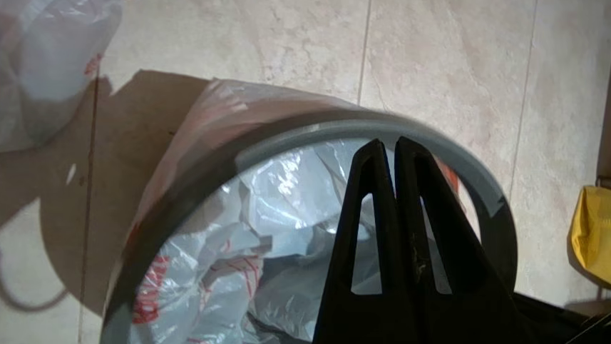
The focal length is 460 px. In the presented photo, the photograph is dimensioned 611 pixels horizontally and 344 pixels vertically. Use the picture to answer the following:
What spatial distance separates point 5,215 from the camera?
479mm

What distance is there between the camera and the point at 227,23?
0.533 meters

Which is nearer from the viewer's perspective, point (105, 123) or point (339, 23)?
point (105, 123)

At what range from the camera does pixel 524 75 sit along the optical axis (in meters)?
0.703

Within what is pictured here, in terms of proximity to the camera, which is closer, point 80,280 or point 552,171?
point 80,280

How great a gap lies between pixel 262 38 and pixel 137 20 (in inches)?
5.28

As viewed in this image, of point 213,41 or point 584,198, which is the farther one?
point 584,198

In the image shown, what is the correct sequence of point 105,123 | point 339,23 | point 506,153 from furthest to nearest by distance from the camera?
point 506,153, point 339,23, point 105,123

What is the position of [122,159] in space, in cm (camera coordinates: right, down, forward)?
(-19.3, -1.3, 51.2)

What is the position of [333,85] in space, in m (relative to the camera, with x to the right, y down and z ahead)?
(0.036, -0.110, 0.589)

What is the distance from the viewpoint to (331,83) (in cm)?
58.7

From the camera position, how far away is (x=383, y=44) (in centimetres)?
60.6

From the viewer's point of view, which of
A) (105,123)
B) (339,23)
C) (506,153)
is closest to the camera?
(105,123)

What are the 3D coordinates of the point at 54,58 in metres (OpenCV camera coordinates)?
(-0.215, -0.098, 0.420)

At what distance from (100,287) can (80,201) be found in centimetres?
9.7

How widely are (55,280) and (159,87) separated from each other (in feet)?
0.744

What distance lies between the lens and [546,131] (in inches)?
28.90

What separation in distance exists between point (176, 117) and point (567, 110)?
625mm

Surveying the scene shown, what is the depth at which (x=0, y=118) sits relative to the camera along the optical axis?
40.2 centimetres

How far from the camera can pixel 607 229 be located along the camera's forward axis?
73.5 centimetres

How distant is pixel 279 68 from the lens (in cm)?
56.0

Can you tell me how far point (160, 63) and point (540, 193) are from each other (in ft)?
2.009

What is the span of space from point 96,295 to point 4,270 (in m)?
0.087
